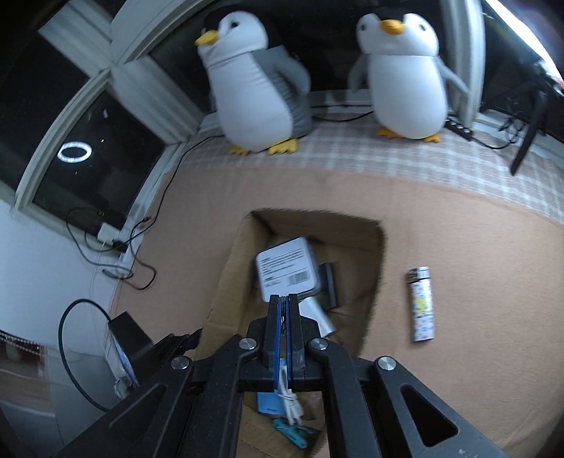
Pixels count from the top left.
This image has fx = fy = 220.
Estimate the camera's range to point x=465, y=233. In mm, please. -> 198 millimeters
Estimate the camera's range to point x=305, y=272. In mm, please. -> 237 millimeters
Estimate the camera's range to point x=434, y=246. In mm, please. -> 213 millimeters
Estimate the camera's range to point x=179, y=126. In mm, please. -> 530 millimeters
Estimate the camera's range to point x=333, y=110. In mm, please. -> 362 millimeters
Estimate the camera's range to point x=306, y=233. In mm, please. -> 270 millimeters
